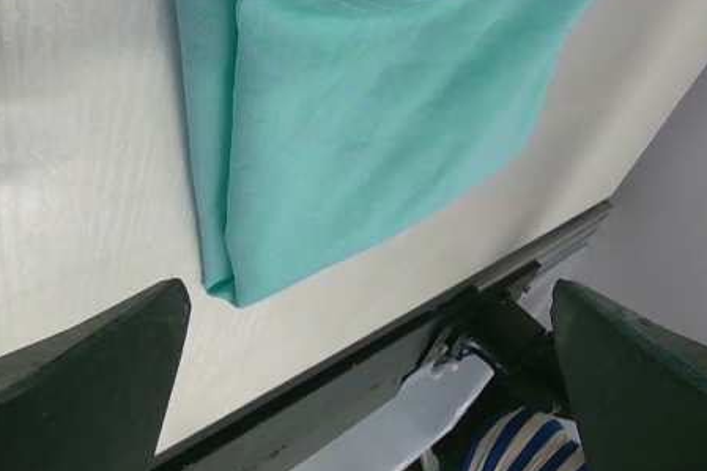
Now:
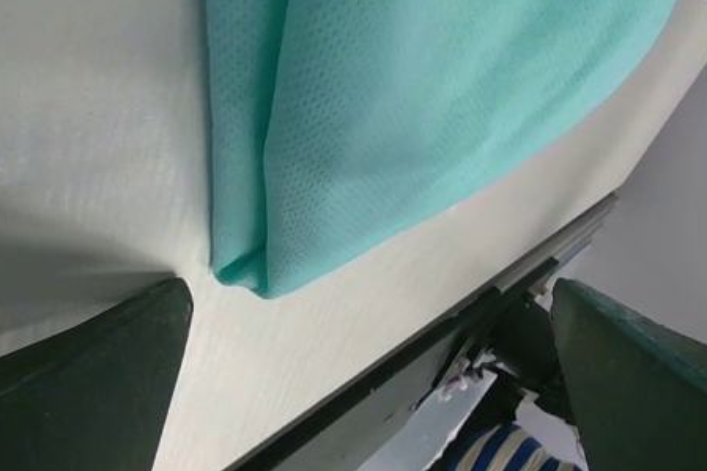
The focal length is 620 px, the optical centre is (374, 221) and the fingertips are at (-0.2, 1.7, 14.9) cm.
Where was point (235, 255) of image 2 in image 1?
[217, 279]
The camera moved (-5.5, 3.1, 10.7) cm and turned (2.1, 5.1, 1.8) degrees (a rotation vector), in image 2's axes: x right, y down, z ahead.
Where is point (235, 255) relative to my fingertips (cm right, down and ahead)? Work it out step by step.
Match in image 1: (217, 279)
Lens distortion: small
With the camera's turn undone = (217, 279) rotated by (-2.1, -5.1, -1.8) degrees = (158, 310)
Disparity in x = 158 - 235 = -77 px
Pixels from centre = 158 - 374 = -216 px
Depth = (focal length · move right - pixels from centre · move ahead) / disparity = (620 · (-5.5) - (-216) · 10.7) / (-77) = (-3410 - (-2311.2)) / (-77) = -1098.8 / (-77) = 14.3 cm
Right of the camera = (x - centre x) · depth / focal length = (235 - 374) · 14.3 / 620 = -3.2 cm
Down from the camera = (y - centre y) · depth / focal length = (255 - 221) · 14.3 / 620 = 0.8 cm
Offset = (right, down, depth) - fingertips = (-3.2, 0.8, 14.3) - (-0.2, 1.7, 14.9) = (-3.0, -0.9, -0.6) cm
Is that point where the fingertips would close? maybe
